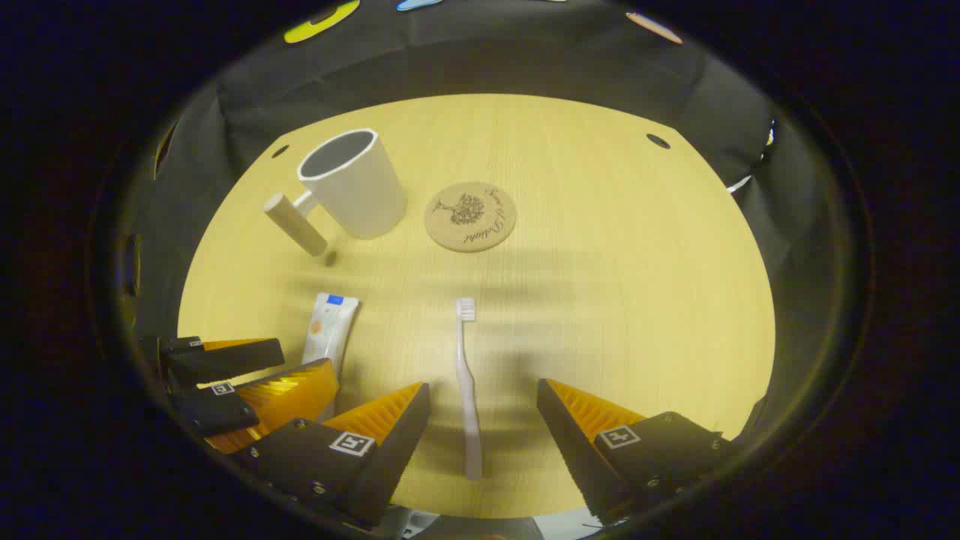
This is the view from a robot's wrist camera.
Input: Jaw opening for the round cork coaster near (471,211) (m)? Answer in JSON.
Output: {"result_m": 0.099}
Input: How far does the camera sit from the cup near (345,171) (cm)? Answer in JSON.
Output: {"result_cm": 15.0}
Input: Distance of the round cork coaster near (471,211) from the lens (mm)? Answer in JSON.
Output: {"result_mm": 253}
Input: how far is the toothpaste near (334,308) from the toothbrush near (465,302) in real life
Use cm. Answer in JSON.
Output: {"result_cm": 12.6}
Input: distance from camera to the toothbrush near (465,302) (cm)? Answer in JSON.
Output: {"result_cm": 22.0}
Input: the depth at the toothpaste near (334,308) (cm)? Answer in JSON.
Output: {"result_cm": 21.0}
